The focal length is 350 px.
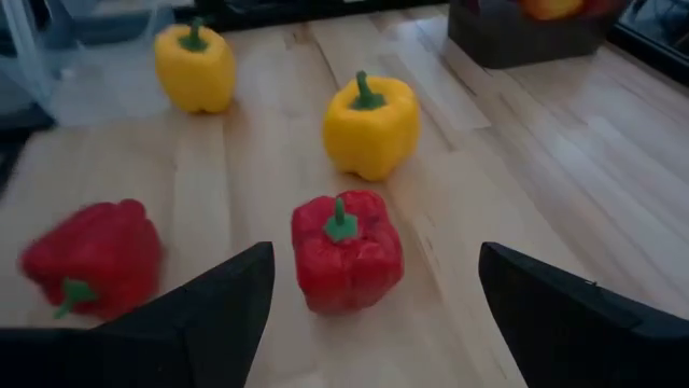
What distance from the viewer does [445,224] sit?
28.2cm

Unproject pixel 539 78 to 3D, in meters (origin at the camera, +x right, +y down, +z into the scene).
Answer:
(0.234, -0.143, 0.423)

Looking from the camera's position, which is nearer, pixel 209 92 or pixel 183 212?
pixel 183 212

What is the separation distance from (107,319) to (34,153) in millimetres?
231

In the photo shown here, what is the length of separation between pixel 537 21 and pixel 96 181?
0.49m

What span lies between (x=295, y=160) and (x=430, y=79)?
0.671 feet

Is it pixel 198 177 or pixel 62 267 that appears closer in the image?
pixel 62 267

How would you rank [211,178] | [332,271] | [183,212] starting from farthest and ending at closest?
[211,178] > [183,212] > [332,271]

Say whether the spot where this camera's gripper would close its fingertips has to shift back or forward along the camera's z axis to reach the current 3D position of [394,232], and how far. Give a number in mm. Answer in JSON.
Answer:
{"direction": "forward", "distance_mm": 93}

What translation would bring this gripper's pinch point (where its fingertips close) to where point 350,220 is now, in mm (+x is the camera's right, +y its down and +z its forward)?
(-9, -5, 93)

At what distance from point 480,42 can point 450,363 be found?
37.4 centimetres

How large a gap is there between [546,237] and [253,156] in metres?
0.26

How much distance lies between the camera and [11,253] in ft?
0.88

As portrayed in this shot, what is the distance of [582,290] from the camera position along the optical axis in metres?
0.07

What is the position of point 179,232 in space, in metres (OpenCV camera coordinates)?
(-0.134, 0.029, 0.279)

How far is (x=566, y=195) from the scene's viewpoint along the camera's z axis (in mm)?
300

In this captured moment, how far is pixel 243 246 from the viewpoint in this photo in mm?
270

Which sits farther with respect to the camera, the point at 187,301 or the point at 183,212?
the point at 183,212

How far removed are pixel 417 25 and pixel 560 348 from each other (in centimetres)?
53.8

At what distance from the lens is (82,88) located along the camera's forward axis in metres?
0.41

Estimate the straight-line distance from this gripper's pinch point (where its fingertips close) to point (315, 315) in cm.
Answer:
14.3

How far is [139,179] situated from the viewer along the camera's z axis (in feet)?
1.04

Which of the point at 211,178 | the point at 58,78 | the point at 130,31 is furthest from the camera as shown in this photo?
the point at 130,31

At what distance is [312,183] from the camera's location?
312 mm

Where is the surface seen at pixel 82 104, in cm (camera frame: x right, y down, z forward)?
(-30.2, -10.5, 39.5)

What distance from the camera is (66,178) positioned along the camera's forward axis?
320 mm

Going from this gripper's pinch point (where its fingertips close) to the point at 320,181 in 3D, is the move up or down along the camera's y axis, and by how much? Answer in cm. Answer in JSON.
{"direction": "up", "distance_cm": 3.1}
